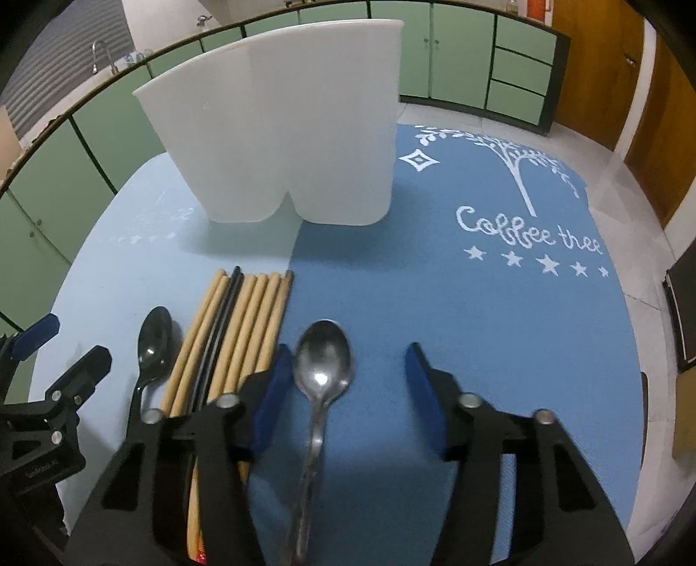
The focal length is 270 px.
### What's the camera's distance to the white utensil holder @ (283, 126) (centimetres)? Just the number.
11.3

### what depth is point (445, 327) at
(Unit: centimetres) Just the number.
12.8

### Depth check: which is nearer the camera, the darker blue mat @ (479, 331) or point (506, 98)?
darker blue mat @ (479, 331)

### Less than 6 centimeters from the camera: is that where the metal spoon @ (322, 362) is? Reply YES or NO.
NO.

